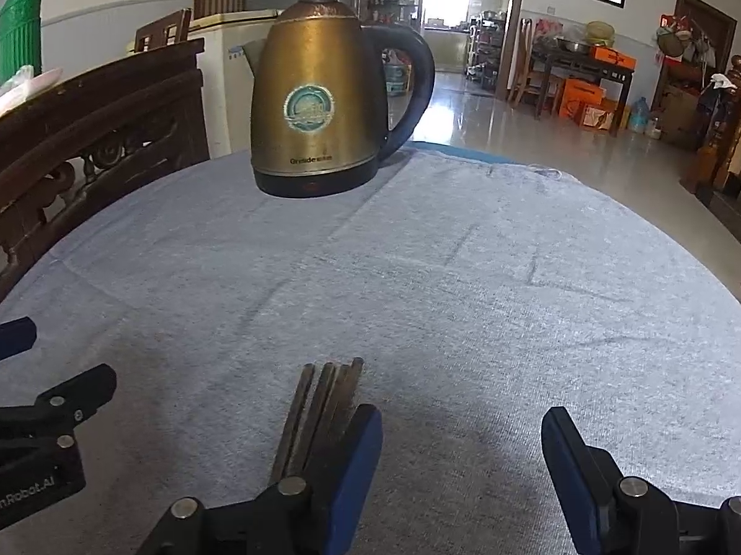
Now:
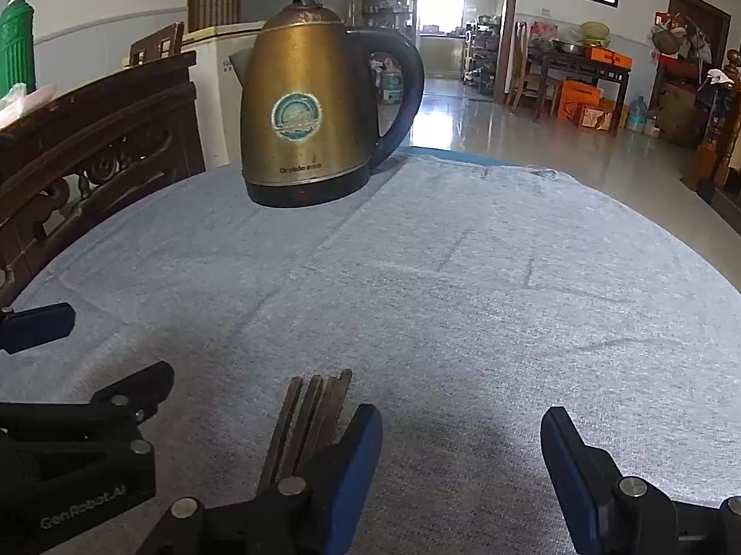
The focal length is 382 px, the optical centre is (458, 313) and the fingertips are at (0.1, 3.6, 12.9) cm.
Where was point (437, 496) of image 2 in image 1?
[446, 480]
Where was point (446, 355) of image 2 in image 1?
[454, 347]
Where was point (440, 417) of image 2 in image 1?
[448, 405]
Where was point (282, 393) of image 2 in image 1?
[295, 380]
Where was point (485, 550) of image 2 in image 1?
[491, 533]
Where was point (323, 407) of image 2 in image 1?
[335, 393]
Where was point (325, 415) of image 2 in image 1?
[338, 402]
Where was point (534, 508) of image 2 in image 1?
[537, 494]
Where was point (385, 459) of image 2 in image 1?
[395, 446]
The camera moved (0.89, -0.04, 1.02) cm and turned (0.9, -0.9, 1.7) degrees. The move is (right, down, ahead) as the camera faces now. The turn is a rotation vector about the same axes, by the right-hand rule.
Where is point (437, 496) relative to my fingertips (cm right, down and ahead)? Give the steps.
In image 1: (446, 480)
Lens distortion: too large to triangulate
Depth by eye ≈ 16.6 cm
Right of the camera ≈ -1.0 cm
Down from the camera ≈ 8.7 cm
From the fingertips = (right, down, depth) - fingertips = (-1.0, 8.7, 16.6) - (0.1, 3.6, 12.9) = (-1.1, 5.1, 3.7) cm
Between the fingers? no
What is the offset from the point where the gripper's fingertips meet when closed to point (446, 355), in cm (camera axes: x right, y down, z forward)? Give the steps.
In image 1: (454, 347)
Lens distortion: small
Without the rotation = (454, 347) rotated by (-0.9, 0.9, -1.7) degrees = (461, 353)
Disparity in x = 461 - 446 = 15 px
Pixels from centre = 461 - 458 = 3 px
Depth = (focal length · move right - pixels from centre · move ahead) / disparity = (382 · 0.89 - 3 · 1.02) / 15 = (339.98 - 3.06) / 15 = 336.92 / 15 = 22.5 cm
Right of the camera = (x - centre x) · depth / focal length = (446 - 458) · 22.5 / 382 = -0.7 cm
Down from the camera = (y - centre y) · depth / focal length = (355 - 313) · 22.5 / 382 = 2.5 cm
From the fingertips = (right, down, depth) - fingertips = (-0.7, 2.5, 22.5) - (0.1, 3.6, 12.9) = (-0.8, -1.1, 9.6) cm
Between the fingers? no
